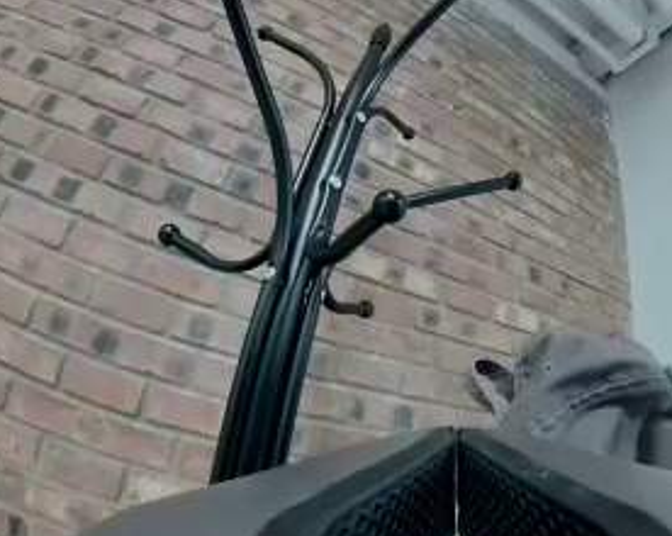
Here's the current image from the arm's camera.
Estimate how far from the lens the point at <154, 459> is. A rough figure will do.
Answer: Around 47cm.
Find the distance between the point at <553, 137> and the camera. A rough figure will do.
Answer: Around 93cm.
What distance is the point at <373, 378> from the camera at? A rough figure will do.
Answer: Around 58cm.
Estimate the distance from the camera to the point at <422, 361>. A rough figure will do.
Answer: Around 61cm.
